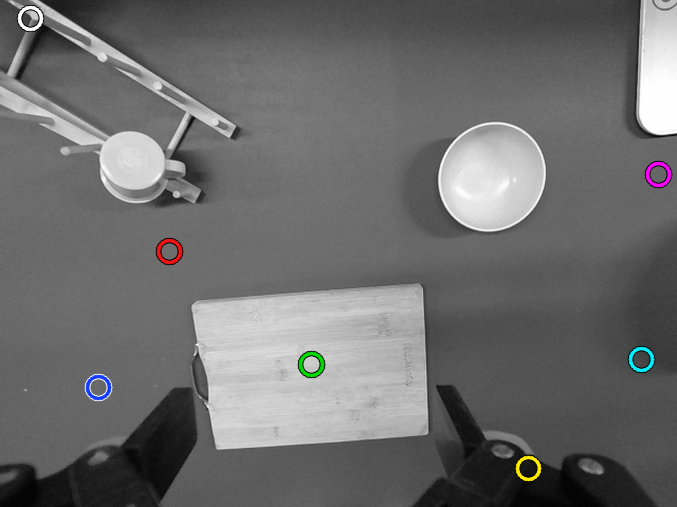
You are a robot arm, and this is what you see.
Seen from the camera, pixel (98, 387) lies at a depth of 628 mm.
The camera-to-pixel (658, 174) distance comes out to 564 mm.
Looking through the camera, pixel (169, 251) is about 586 mm away.
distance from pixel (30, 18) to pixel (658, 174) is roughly 861 mm
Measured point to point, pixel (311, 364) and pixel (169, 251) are 263 mm apart.
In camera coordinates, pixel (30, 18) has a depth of 523 mm.
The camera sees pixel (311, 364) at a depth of 607 mm.
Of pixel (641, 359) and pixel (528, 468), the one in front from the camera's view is pixel (528, 468).
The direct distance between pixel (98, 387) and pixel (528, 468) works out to 691 mm.
